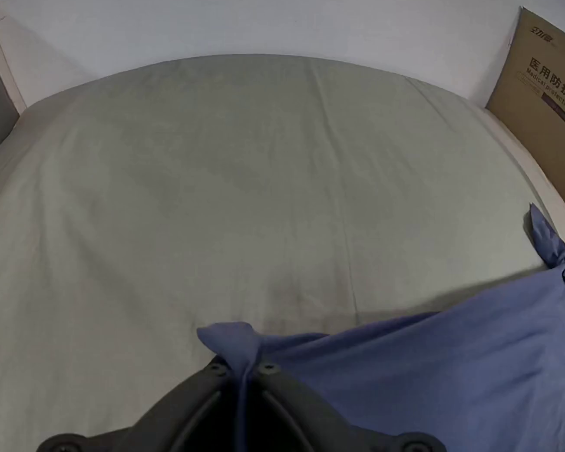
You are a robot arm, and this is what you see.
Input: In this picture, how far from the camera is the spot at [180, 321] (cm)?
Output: 13.4 cm
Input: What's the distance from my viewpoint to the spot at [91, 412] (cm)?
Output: 8.6 cm
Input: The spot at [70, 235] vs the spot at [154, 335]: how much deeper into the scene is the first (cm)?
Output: 3.2 cm
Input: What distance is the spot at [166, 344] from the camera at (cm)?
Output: 12.4 cm
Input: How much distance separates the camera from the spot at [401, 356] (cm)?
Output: 14.2 cm
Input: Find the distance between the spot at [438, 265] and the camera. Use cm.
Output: 18.8 cm
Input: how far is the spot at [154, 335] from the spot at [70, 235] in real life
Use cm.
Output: 12.5 cm
